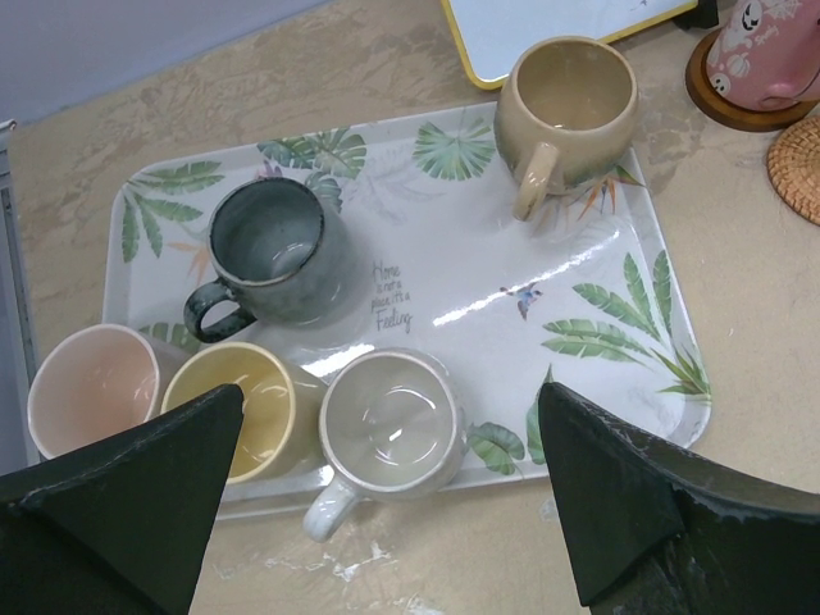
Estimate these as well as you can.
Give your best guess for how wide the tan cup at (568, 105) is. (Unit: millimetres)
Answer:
96
